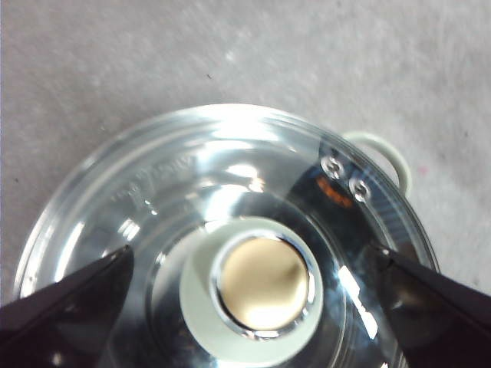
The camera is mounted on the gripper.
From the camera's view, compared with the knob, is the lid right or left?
left

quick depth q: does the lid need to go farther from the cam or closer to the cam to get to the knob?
closer

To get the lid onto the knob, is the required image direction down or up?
down

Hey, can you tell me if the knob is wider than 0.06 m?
no

